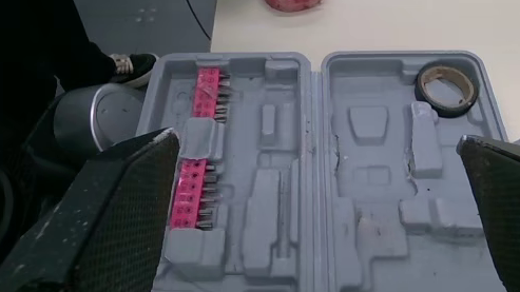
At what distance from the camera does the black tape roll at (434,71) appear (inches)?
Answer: Approximately 12 inches.
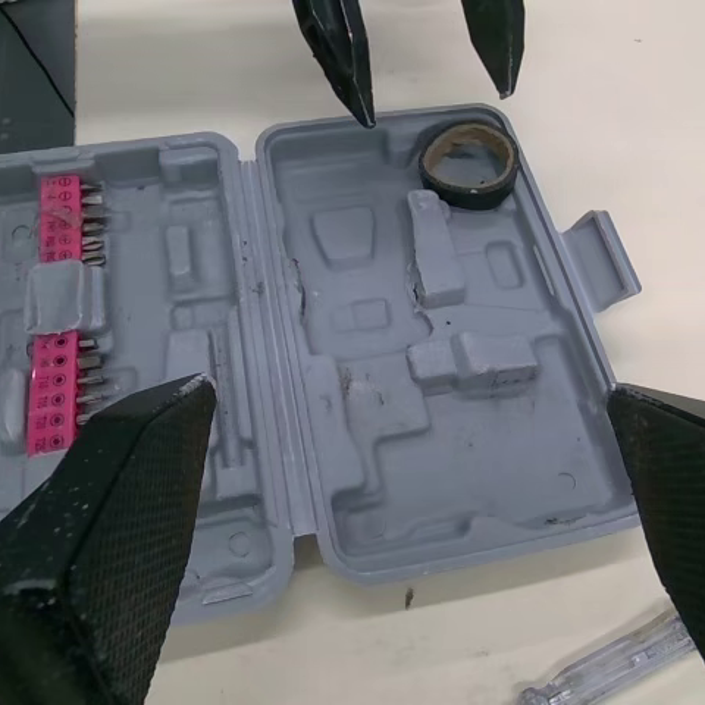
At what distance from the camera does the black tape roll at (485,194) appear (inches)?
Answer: Approximately 10 inches.
